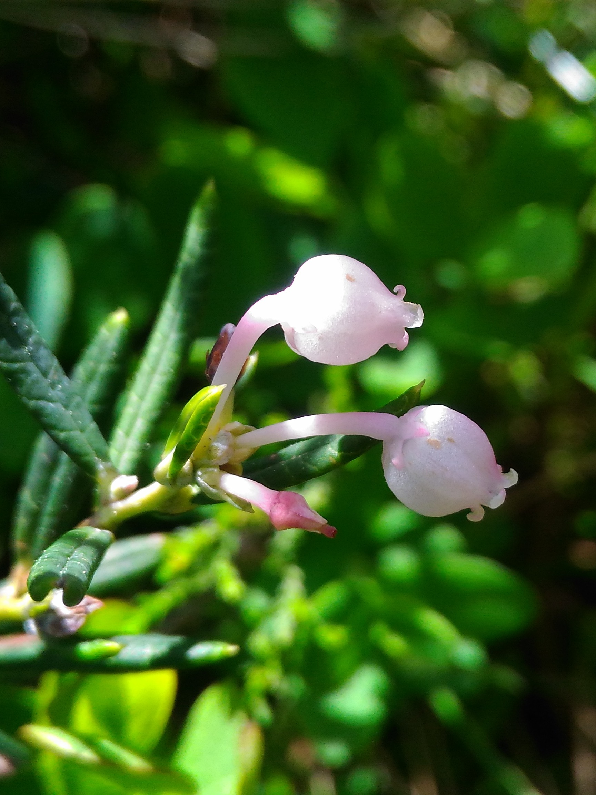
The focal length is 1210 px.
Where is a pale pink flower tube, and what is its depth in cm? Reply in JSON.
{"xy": [324, 317], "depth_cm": 5.5}
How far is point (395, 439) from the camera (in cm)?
5.7
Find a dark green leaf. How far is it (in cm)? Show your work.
Position in the image: (165, 342)
Endpoints: (125, 473), (210, 182)
Size in the image = √((210 - 125)² + (473 - 182)²) = 303 px
Physical size ≈ 1.8 cm
Depth = focal length × physical size / size in the image = 1210 × 1.8 / 303 = 7.2 cm
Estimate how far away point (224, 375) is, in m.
0.061
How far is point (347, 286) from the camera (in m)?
0.055
